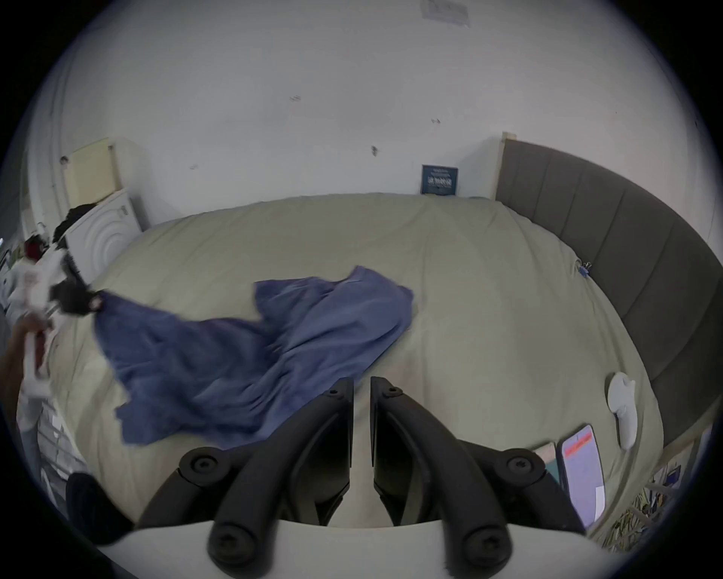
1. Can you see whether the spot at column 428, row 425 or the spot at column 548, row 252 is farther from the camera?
The spot at column 548, row 252
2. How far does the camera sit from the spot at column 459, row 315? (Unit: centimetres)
31.3 cm
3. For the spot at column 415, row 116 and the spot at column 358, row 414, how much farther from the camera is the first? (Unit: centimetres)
49.0 cm
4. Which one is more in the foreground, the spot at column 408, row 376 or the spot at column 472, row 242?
The spot at column 408, row 376
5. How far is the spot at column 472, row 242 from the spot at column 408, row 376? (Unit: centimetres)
38.5 cm
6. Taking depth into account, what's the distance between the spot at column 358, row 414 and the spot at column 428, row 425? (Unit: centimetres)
17.9 cm
